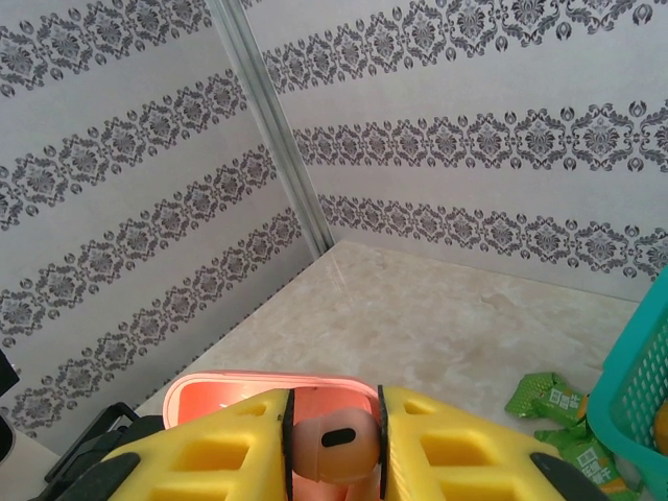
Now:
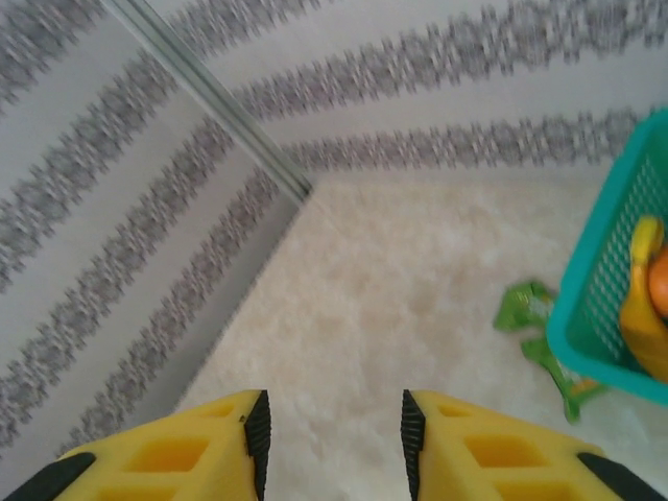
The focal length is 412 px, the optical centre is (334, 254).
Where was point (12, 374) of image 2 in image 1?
out of view
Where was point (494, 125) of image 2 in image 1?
[539, 219]
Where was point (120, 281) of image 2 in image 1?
[121, 263]
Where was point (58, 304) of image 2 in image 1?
[52, 263]
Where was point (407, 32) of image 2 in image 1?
[484, 115]
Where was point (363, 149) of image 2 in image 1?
[400, 215]
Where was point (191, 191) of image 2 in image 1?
[222, 204]
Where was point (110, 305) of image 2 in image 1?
[101, 283]
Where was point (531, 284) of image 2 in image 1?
[552, 375]
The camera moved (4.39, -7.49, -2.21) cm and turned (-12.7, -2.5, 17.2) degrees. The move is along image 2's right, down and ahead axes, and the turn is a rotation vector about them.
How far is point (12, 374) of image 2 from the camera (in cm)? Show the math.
In image 1: out of view, so can't triangulate
Depth by eye ≈ 57.1 cm
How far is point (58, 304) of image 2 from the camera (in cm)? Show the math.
In image 1: (52, 263)
Lens distortion: small
Corrected for the turn = (52, 263) rotated by (12.7, 2.5, -17.2) degrees = (79, 252)
Disparity in y = 252 − 304 = -52 px
Pixels from centre = 252 − 254 = -2 px
Depth = (focal length × move down − pixels from centre × move ahead) / disparity = (412 × (-7.49) − (-2) × (-2.21)) / (-52) = (-3085.88 − 4.42) / (-52) = -3090.3 / (-52) = 59.4 cm
